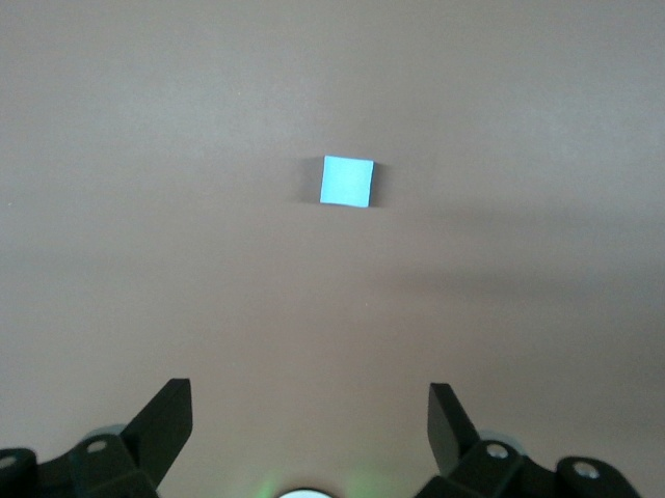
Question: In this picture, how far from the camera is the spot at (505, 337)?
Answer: roughly 59.0 centimeters

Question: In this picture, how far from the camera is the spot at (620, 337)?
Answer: roughly 58.1 centimeters

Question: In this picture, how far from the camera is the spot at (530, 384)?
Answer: roughly 60.3 centimeters

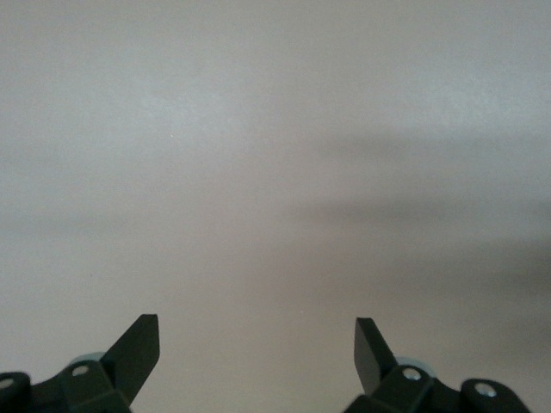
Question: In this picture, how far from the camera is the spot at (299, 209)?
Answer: roughly 50.8 centimeters

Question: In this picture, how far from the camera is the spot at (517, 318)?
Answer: roughly 54.0 centimeters

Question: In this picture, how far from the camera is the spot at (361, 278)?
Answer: roughly 53.0 centimeters

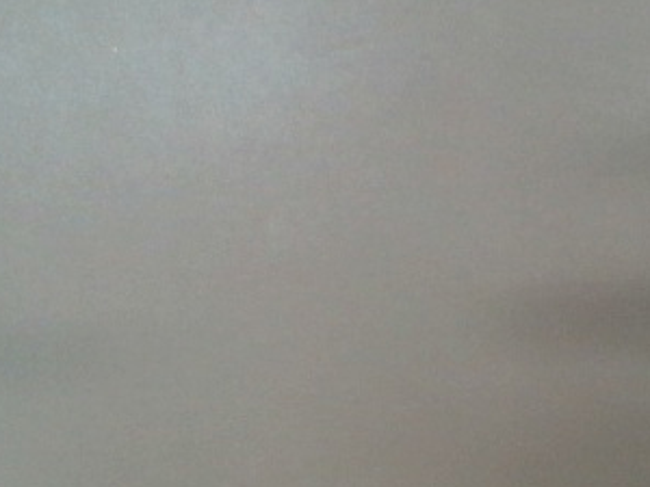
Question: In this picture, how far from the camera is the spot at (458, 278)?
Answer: roughly 49.0 centimeters

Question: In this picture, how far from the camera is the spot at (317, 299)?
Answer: roughly 50.6 centimeters

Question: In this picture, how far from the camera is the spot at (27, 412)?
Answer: roughly 54.8 centimeters

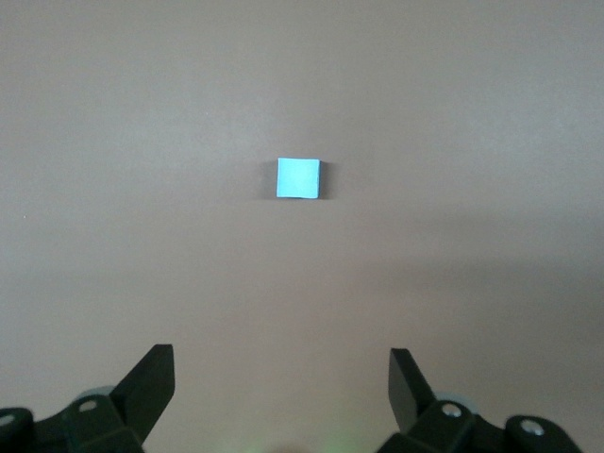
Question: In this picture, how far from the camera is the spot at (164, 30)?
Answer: roughly 58.6 centimeters

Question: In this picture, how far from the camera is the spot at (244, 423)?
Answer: roughly 66.7 centimeters

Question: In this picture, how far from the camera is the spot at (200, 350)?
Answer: roughly 65.4 centimeters

